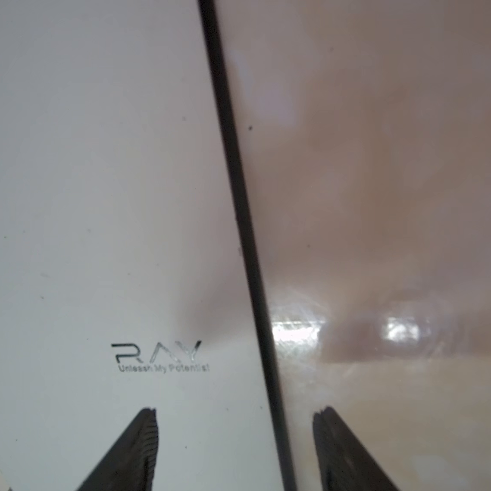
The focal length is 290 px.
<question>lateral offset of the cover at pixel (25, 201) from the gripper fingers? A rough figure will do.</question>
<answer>Roughly 8 cm to the left for the cover at pixel (25, 201).</answer>
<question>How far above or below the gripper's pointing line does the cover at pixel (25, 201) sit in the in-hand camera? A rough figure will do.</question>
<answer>Move 5 cm up.</answer>
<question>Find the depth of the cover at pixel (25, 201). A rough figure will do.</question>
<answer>Close to 12 cm.</answer>
